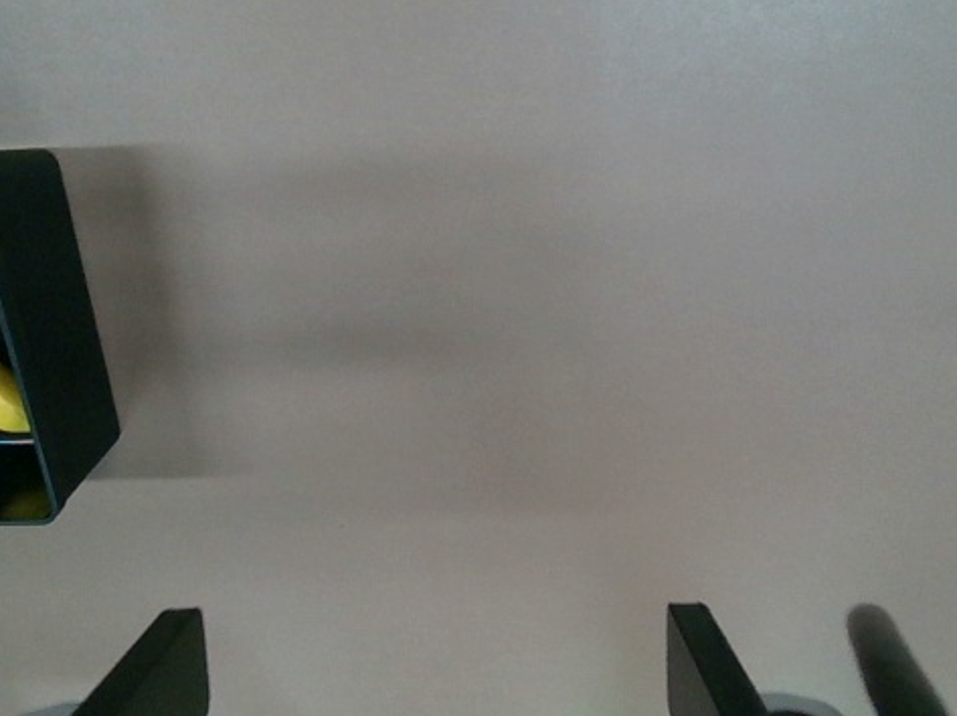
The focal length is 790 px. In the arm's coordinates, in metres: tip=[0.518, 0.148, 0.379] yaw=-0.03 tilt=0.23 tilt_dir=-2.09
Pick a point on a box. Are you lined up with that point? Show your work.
Box: pixel (49, 373)
Spot straight below the gripper: (527, 243)
Gap right in the image ≈ -0.302 m
Gap up in the image ≈ -0.069 m
Image right, in the arm's axes = (cos(yaw), sin(yaw)) = (cos(-0.03), sin(-0.03)) = (1.000, -0.030)
Image up, in the arm's axes = (-sin(yaw), cos(yaw)) = (0.030, 1.000)
Move = gap right × image right + gap up × image up = -0.302 × (1.000, -0.030) + (-0.069) × (0.030, 1.000) = (-0.304, -0.060) m
New position = tip + move = (0.518, 0.148) + (-0.304, -0.060) = (0.214, 0.088) m
Distance to move = √((-0.304)² + (-0.060)²) = 0.310 m
Lined up (within 0.02 m)? 0.310 ≥ 0.02, so no
